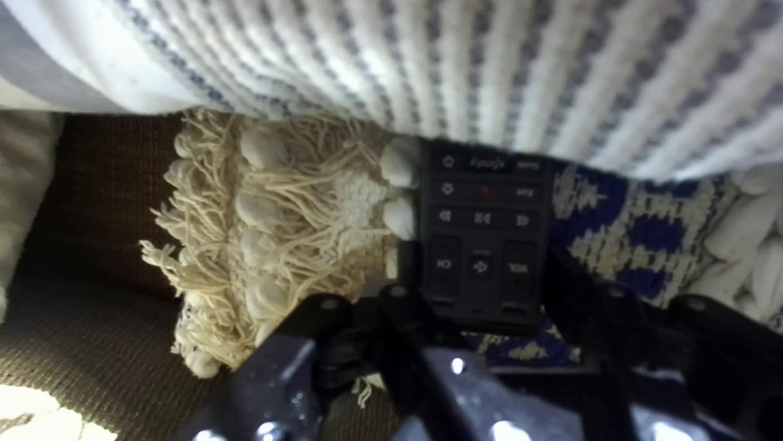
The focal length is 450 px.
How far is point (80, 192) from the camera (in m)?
0.286
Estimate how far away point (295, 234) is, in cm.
17.4
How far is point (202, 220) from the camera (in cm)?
18.9
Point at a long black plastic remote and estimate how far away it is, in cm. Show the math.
Location: (485, 198)
Edges: (419, 232), (547, 243)
Size in pixels = √((547 − 419)² + (243 − 232)²) = 128 px
Actual size ≈ 4.3 cm
Distance = focal length × actual size ÷ size in pixels = 450 × 4.3 ÷ 128 = 15.1 cm
